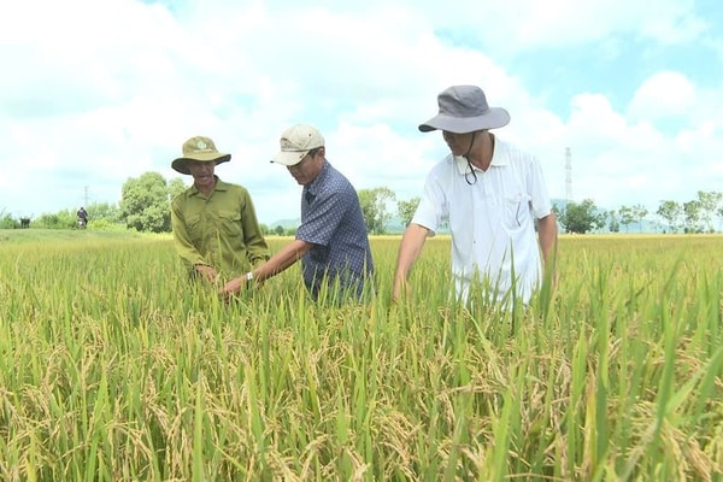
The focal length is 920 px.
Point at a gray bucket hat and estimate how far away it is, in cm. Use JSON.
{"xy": [465, 112], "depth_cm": 376.3}
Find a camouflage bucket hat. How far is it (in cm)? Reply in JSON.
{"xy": [199, 153], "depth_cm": 482.7}
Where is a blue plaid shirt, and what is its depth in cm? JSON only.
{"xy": [334, 234], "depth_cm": 433.7}
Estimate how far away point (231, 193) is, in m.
5.03
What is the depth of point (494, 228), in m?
3.89
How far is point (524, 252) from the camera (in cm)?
394.2
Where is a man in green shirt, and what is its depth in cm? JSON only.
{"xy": [215, 218], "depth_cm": 493.5}
